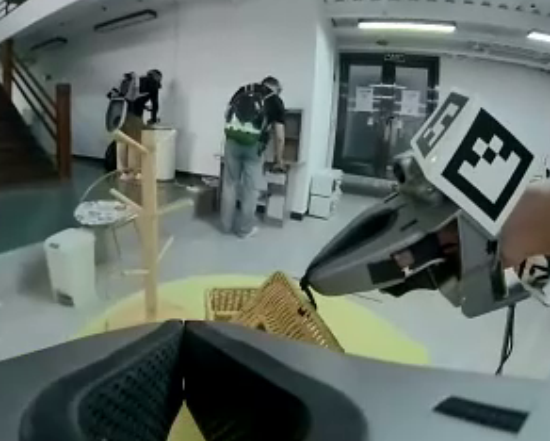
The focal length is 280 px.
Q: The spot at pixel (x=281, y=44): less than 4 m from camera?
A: Yes.
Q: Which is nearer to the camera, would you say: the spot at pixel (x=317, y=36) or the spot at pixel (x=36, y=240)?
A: The spot at pixel (x=36, y=240) is closer to the camera.
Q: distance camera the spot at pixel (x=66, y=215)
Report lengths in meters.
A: Close to 1.88 m.
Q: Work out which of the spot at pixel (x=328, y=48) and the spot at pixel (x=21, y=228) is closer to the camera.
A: Closer: the spot at pixel (x=21, y=228)
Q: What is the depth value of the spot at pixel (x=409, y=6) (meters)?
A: Depth: 3.15 m.
